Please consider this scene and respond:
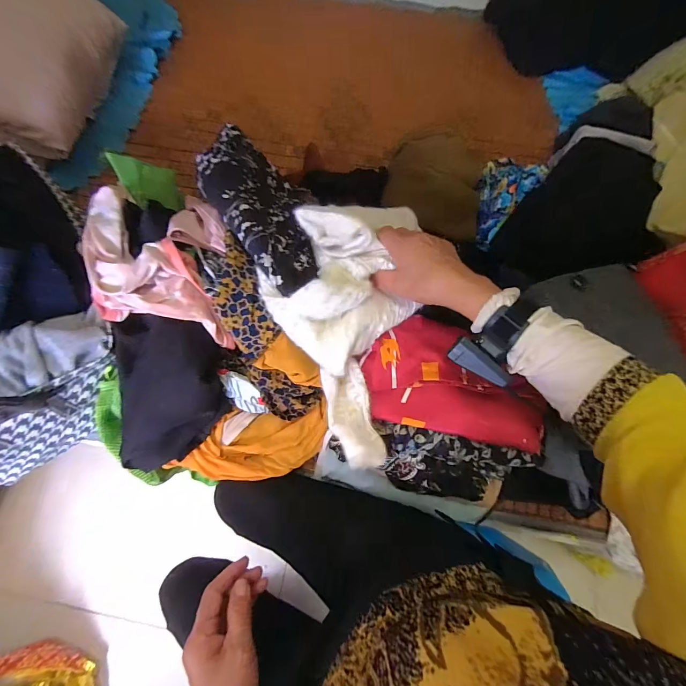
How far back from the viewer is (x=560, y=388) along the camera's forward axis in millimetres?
335

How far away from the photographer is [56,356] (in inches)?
16.75

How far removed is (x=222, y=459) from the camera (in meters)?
0.482

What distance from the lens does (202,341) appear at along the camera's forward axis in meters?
0.443

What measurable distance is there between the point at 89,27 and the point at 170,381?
900mm

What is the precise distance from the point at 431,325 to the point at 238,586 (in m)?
0.374

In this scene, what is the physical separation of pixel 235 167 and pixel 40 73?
0.621m

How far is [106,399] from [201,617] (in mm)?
277

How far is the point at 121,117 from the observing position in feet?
2.960

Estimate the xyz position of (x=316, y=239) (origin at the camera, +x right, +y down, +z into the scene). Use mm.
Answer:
(-33, -129, 445)

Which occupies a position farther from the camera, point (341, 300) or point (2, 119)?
point (2, 119)

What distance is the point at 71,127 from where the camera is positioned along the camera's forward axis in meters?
0.745

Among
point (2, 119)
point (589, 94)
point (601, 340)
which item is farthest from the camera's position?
point (589, 94)

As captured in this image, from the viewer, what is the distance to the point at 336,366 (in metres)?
0.428

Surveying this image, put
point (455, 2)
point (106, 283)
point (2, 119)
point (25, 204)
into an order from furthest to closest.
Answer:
point (455, 2)
point (2, 119)
point (25, 204)
point (106, 283)

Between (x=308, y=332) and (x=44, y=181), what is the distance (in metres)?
0.505

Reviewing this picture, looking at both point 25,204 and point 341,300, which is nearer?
point 341,300

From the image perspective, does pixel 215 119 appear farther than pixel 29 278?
Yes

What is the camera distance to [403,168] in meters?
0.700

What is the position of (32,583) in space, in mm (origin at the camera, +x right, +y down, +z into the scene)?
(-852, 661, 980)

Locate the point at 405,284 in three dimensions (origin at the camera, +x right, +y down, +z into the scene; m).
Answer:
(0.075, -0.070, 0.427)

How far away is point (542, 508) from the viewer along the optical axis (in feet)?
1.897

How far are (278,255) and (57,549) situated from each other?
1.177 metres
